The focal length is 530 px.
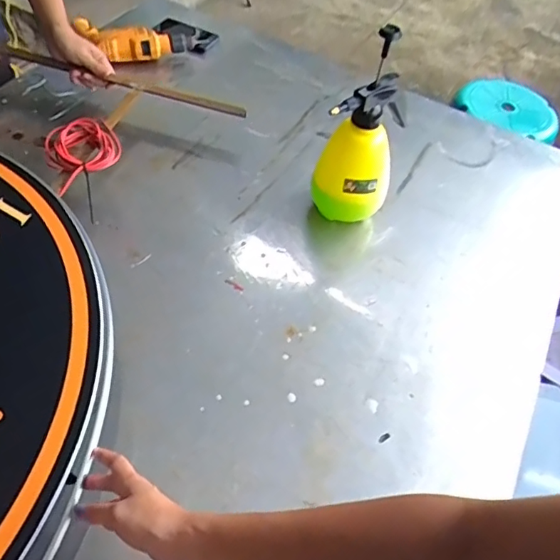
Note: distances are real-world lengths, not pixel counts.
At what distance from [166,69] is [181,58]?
0.184ft

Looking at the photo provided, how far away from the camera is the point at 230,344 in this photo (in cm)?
83.2

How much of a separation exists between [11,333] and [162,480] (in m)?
0.270

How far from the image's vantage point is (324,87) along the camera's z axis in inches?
56.23

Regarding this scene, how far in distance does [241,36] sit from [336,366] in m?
1.030

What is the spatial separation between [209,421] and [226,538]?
31.6cm

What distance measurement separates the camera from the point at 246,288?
91.7cm

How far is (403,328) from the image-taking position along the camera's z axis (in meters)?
0.900

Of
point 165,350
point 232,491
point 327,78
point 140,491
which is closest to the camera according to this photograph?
point 140,491

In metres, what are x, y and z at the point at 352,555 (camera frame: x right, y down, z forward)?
(0.055, 0.210, 0.403)

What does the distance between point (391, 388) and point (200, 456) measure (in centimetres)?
30.3

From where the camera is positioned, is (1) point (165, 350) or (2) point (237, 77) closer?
(1) point (165, 350)

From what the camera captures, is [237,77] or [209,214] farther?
[237,77]

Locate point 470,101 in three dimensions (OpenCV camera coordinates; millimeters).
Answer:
(577, -540, 1601)

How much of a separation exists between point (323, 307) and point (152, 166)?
19.27 inches

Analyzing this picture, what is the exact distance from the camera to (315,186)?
1029 millimetres

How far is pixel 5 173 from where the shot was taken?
789mm

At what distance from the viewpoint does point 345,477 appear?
28.18 inches

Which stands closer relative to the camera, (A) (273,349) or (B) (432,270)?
(A) (273,349)

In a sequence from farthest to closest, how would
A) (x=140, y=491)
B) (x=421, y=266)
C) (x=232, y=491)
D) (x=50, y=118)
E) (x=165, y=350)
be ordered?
(x=50, y=118), (x=421, y=266), (x=165, y=350), (x=232, y=491), (x=140, y=491)

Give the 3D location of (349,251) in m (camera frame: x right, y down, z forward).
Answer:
(0.131, -0.053, 1.002)

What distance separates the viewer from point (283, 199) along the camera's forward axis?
1.115 m

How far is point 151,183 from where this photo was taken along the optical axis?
105.9cm
